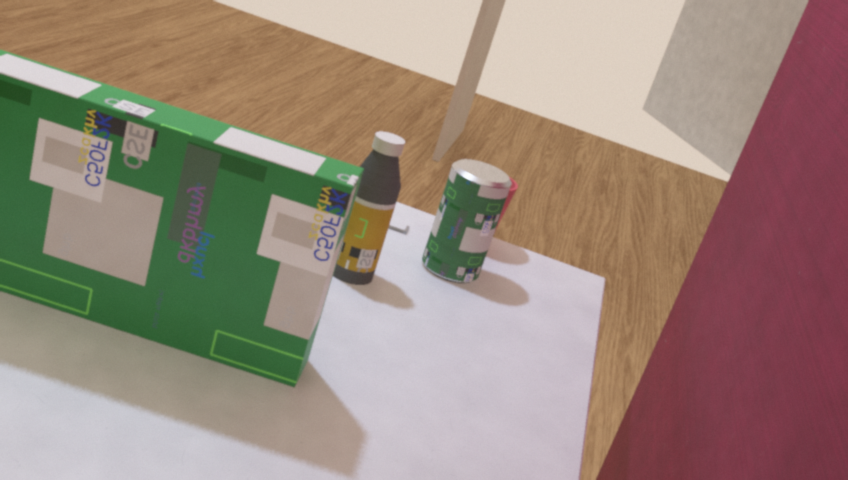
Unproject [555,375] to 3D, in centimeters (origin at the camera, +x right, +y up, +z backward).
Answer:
(12.6, -13.0, -96.9)

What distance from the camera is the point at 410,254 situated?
3.698ft

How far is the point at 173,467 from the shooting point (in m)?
0.687

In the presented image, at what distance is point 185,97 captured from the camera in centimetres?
409.3

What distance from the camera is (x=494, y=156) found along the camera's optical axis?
15.144 feet

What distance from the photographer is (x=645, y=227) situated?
4.328 meters

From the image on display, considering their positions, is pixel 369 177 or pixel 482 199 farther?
pixel 482 199

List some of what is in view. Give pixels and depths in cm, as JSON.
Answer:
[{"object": "can", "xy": [466, 221], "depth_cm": 106.0}]

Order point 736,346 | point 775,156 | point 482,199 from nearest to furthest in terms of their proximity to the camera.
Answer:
point 736,346
point 775,156
point 482,199

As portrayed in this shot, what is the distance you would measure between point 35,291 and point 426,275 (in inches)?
16.50

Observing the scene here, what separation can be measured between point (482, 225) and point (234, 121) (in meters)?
3.085

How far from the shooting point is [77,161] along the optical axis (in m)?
0.768

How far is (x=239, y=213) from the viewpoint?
0.767 meters

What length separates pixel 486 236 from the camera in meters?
1.076

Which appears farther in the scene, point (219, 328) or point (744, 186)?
point (744, 186)

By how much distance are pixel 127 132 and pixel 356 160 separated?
326.8 centimetres

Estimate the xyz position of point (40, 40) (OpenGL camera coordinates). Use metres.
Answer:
(-1.597, 0.831, -4.203)

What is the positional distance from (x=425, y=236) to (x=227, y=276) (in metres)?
0.430
